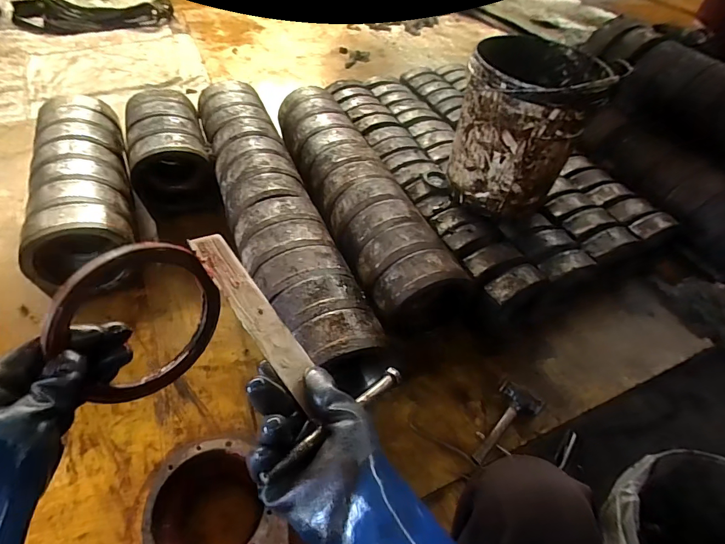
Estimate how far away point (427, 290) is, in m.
0.889
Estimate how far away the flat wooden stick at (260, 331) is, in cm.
38.4
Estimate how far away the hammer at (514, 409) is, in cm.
86.7
